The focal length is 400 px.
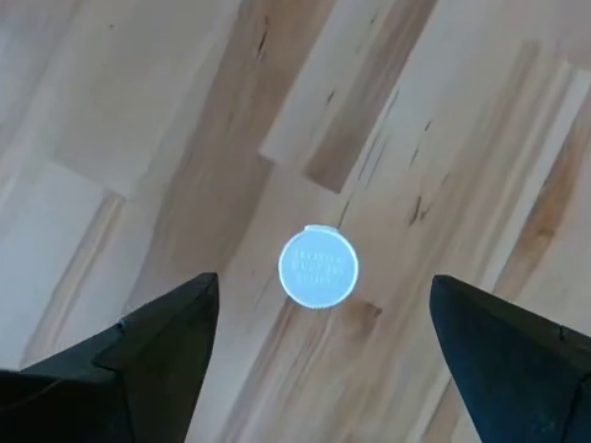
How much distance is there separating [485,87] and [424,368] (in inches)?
5.58

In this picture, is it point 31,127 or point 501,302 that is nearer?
point 501,302

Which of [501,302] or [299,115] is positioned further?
[299,115]

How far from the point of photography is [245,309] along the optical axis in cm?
19.1

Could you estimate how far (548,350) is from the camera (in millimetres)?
65

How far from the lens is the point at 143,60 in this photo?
0.633 feet

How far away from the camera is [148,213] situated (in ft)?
0.627

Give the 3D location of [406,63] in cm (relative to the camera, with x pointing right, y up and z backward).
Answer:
(5.5, 7.8, -19.6)

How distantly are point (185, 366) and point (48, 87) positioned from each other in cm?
17.5

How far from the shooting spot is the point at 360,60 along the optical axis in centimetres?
19.5

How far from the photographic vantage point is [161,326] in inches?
2.85

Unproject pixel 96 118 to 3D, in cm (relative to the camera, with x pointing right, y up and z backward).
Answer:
(-9.6, 4.9, -19.2)

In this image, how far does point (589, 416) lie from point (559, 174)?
0.569ft

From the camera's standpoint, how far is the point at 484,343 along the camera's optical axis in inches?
3.23

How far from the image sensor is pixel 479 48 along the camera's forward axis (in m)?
0.197

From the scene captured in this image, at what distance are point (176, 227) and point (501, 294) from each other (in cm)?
16.2

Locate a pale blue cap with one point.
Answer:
(319,266)
